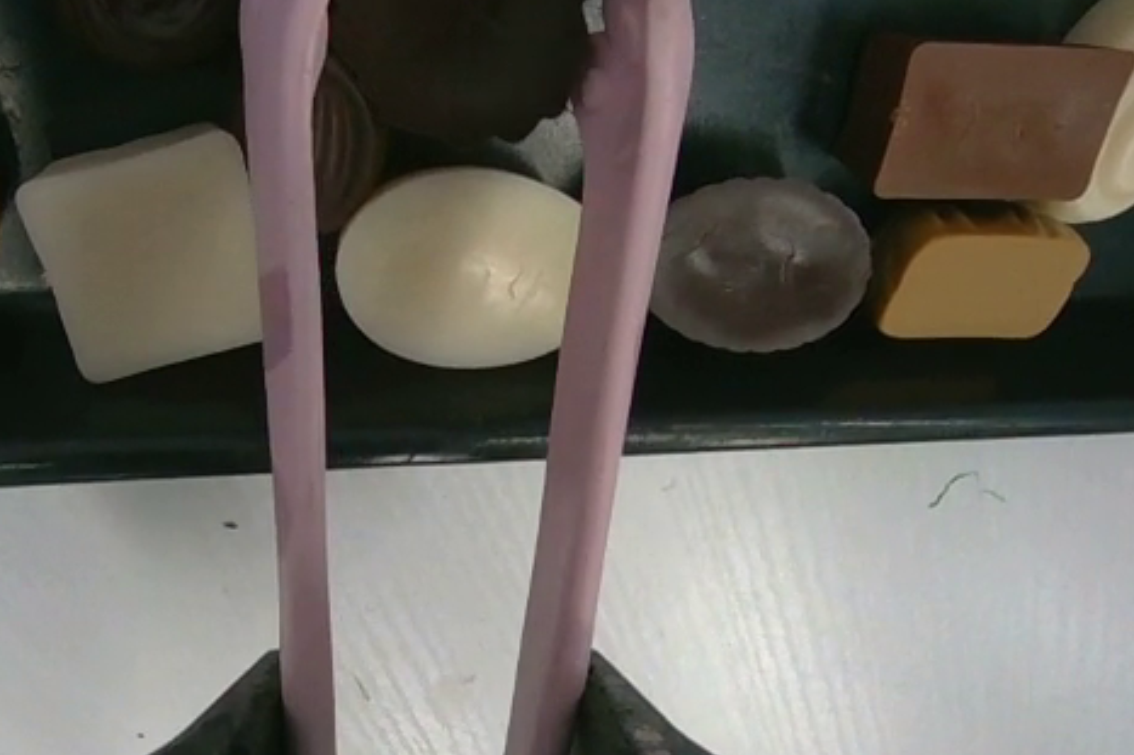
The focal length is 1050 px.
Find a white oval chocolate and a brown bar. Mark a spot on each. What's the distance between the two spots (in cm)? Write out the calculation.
White oval chocolate: at (455, 256), depth ≈ 13.7 cm
Brown bar: at (977, 125), depth ≈ 14.6 cm
Offset in the image plane ≈ 7.6 cm
Depth offset = 14.6 − 13.7 = 0.9 cm
Straight-line distance = √(offset in the image plane² + depth offset²) = √(7.6² + 0.9²) = 7.7 cm
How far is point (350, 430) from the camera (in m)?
0.14
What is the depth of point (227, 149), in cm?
12.5
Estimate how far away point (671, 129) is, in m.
0.10
